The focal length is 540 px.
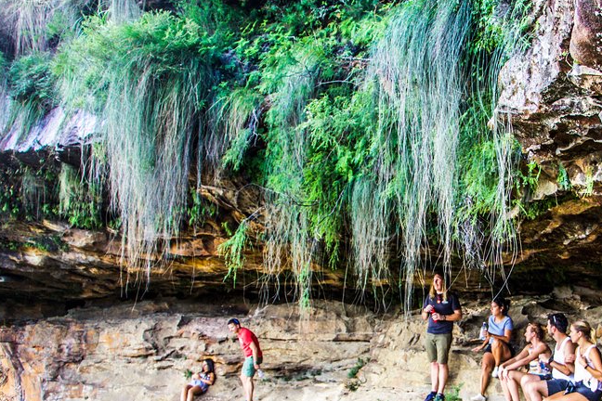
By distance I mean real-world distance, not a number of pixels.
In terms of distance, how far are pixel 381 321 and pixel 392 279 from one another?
3.53 feet

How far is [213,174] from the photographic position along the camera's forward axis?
514cm

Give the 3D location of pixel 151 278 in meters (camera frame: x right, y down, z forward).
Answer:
(-1.95, 1.03, 7.09)

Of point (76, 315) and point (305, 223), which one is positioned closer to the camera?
point (305, 223)

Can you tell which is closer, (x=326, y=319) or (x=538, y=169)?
(x=538, y=169)

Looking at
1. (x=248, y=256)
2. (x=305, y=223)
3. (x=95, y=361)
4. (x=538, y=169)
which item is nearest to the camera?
(x=538, y=169)

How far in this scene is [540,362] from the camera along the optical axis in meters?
4.64

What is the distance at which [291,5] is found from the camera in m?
5.34

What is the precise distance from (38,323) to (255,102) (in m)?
5.65

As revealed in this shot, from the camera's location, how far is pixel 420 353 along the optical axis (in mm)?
5911

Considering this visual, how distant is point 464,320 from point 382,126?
2931mm

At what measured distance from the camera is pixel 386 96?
4.04 meters

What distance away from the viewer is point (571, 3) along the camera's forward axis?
217cm

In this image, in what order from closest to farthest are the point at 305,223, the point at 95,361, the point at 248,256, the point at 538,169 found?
the point at 538,169 < the point at 305,223 < the point at 248,256 < the point at 95,361

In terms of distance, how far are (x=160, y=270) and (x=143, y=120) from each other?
221 centimetres

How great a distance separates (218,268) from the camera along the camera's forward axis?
21.2 ft

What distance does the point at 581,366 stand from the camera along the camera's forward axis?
3922 millimetres

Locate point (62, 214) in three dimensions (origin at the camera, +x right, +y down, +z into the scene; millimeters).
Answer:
(-2741, 166, 6218)

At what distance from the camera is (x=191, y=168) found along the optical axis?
5152mm

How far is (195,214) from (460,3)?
10.4ft

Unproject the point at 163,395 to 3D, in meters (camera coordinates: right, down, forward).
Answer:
(-1.78, 2.53, 6.99)

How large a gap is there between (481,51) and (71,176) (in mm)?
4347

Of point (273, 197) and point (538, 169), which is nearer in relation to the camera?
point (538, 169)
